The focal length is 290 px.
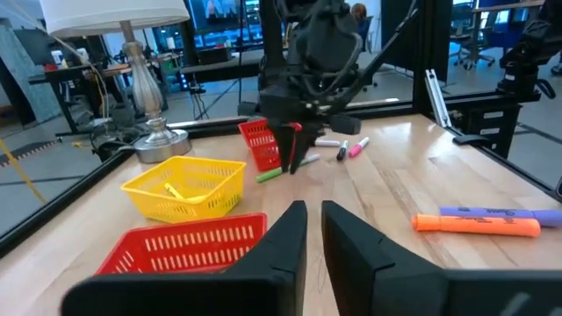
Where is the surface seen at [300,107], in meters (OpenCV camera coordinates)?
(0.021, -0.066, 0.347)

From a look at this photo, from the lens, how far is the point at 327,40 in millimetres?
307

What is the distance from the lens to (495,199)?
0.37 m

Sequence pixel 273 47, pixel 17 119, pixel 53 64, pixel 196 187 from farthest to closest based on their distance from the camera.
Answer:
pixel 17 119, pixel 53 64, pixel 273 47, pixel 196 187

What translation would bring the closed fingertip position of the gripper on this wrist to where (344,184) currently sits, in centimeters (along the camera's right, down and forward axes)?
(8.6, 1.8, 33.8)

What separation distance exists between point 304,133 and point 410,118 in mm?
422

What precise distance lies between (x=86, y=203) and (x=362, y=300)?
1.854 ft

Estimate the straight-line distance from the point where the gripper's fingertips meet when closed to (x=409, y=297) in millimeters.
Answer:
66

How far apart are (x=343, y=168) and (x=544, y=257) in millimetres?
283

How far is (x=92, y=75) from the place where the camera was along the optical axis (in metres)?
3.48

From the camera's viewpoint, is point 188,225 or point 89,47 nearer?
point 188,225

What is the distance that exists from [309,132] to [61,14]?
0.47 meters

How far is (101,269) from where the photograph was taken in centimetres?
25.4

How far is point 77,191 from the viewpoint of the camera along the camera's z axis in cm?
52.3

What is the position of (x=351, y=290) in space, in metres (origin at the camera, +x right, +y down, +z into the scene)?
(0.017, 0.033, 0.072)

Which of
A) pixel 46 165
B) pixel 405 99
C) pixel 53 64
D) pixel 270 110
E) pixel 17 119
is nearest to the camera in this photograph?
pixel 270 110

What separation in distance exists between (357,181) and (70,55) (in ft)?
14.13

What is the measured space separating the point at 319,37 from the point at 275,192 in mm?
242

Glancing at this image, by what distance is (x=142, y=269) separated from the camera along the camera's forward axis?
304mm

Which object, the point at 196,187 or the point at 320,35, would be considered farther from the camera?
the point at 196,187

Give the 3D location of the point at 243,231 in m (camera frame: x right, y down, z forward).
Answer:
(-0.042, 0.075, 0.305)

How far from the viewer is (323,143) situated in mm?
605

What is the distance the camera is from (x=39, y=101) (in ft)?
13.73

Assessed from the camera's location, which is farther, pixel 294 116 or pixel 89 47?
pixel 89 47

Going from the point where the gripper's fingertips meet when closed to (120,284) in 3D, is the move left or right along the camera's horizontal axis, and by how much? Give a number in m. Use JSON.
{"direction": "left", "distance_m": 0.031}

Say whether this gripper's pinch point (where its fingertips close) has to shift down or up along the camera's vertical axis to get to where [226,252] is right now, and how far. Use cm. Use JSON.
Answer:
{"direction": "down", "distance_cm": 8.1}

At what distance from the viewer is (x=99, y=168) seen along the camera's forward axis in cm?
59.8
